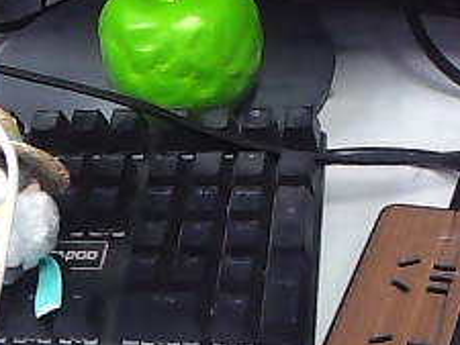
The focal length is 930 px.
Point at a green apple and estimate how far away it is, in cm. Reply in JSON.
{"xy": [180, 25], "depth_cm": 43.2}
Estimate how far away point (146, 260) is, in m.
0.376
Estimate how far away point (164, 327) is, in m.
0.355
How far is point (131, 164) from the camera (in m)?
0.418
